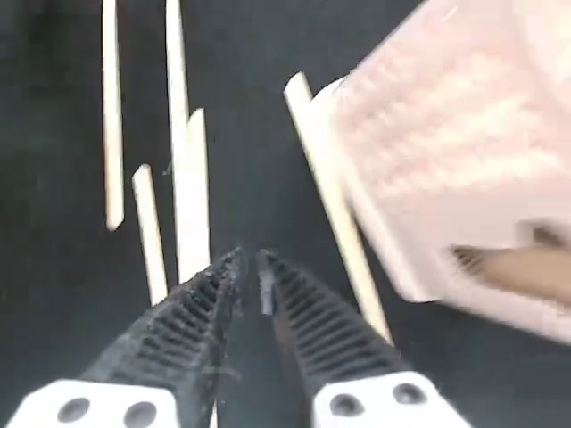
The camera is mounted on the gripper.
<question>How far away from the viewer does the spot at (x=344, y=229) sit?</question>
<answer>It's 23.1 cm away.</answer>
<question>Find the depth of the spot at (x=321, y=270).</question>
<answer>Maybe 22.7 cm.</answer>
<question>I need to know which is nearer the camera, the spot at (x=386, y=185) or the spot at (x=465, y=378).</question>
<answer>the spot at (x=386, y=185)</answer>
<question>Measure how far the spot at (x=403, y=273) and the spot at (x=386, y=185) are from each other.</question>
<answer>6.2 cm or so.</answer>
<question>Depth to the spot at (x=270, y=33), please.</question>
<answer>It's roughly 22.5 cm from the lens.</answer>
